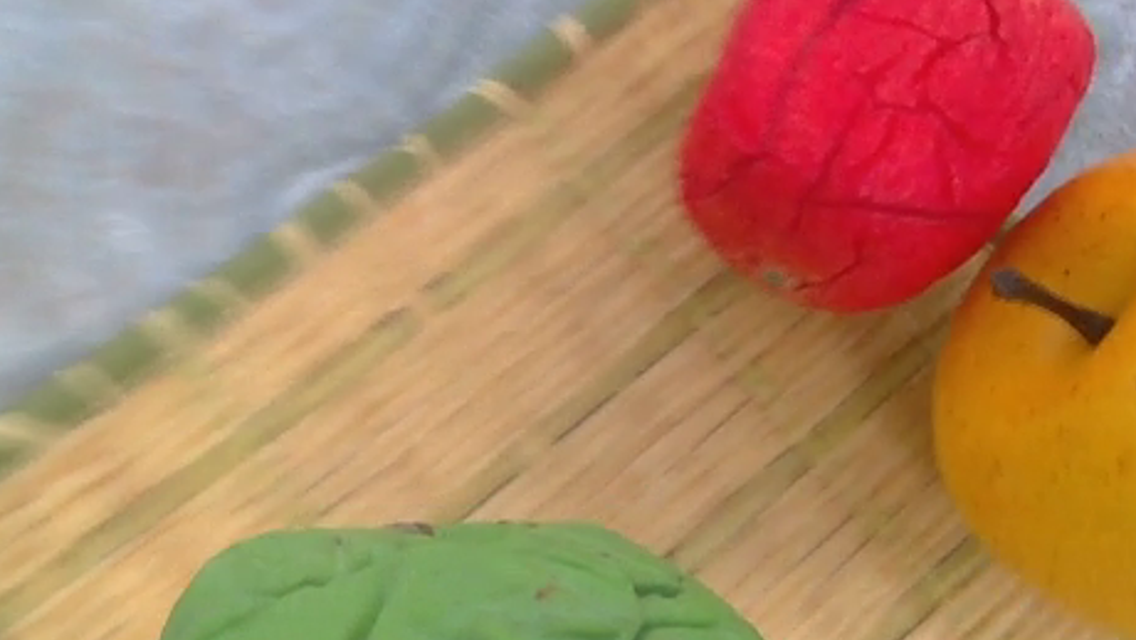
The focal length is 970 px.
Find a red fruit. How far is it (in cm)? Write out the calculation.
Location: (902, 72)
Opposite edges: (727, 38), (1029, 190)
Apparent size = √((1029 - 727)² + (190 - 38)²) = 338 px
True size ≈ 5.1 cm
Distance = focal length · true size / apparent size = 970 · 5.1 / 338 = 14.6 cm
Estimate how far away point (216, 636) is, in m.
0.082
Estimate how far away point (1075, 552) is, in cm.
13.6
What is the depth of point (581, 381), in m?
0.187
